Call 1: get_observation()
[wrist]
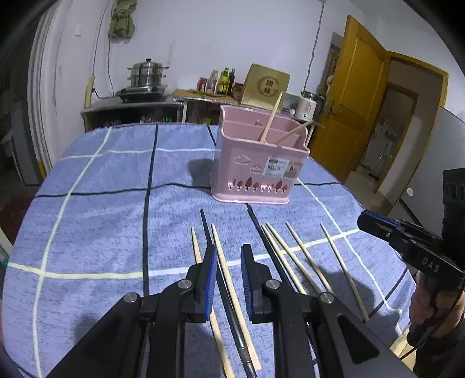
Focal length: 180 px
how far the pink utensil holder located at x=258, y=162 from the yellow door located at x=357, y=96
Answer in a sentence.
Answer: The distance is about 69.4 in.
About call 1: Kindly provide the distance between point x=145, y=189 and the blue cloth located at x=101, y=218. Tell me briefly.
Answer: Roughly 3.6 in in a straight line.
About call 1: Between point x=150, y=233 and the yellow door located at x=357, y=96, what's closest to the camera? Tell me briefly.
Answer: point x=150, y=233
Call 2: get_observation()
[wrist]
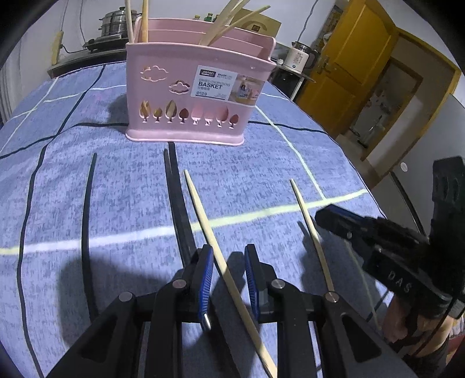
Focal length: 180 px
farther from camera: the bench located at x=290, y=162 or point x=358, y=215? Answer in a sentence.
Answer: It's the bench located at x=290, y=162.
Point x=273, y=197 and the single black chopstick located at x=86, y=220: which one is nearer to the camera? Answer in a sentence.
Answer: The nearer one is the single black chopstick located at x=86, y=220.
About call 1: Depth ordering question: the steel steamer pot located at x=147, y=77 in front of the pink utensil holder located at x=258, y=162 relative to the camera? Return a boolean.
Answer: False
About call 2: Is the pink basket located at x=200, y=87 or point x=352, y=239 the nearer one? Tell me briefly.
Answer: point x=352, y=239
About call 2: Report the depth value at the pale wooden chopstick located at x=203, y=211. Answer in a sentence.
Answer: I'd estimate 5.7 in.
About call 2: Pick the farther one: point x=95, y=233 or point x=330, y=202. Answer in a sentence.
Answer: Point x=330, y=202, it's more distant.
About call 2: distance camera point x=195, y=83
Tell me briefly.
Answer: 5.4 in from the camera.
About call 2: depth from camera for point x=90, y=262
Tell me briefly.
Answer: About 3.7 in from the camera.
